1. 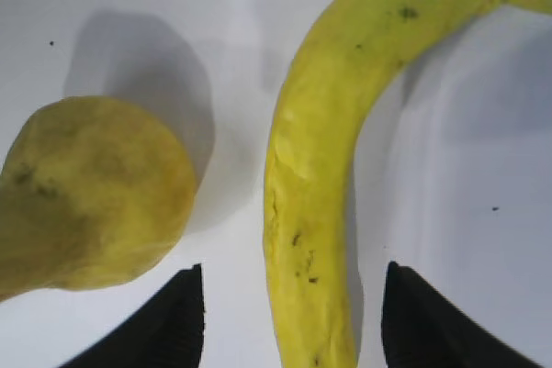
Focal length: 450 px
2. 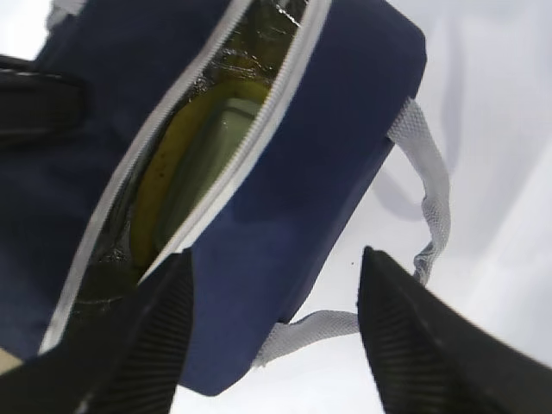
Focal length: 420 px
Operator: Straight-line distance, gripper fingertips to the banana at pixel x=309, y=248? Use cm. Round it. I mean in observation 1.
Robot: That's about 4 centimeters.
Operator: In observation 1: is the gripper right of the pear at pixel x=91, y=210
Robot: yes
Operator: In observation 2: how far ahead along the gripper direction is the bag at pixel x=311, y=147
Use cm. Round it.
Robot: 5 centimeters ahead.
